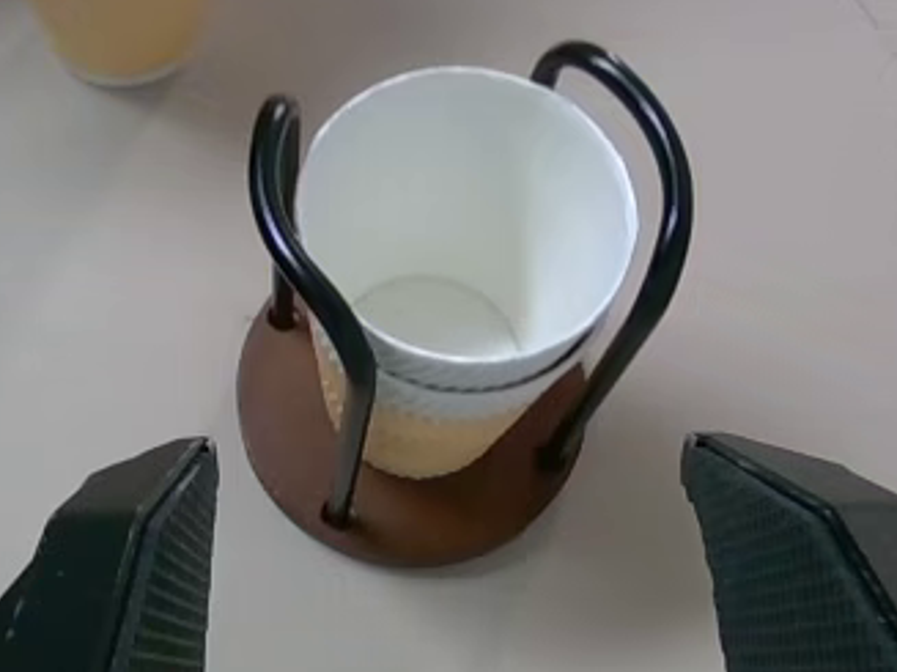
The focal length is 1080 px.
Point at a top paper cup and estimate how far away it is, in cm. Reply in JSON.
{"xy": [464, 196], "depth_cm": 27.7}
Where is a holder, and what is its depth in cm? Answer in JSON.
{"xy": [379, 517], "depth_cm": 30.3}
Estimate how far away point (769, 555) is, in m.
0.085
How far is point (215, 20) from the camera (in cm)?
37.9
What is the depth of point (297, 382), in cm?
31.9
